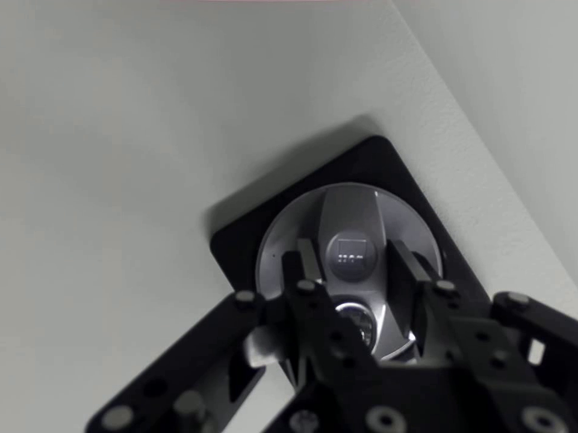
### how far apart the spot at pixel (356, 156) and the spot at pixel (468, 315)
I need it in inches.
3.5

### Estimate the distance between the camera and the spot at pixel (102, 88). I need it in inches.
7.3

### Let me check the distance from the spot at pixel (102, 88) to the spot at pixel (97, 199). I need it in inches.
2.0

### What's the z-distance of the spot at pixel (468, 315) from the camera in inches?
4.4

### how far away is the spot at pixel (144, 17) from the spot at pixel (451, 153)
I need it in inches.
6.1

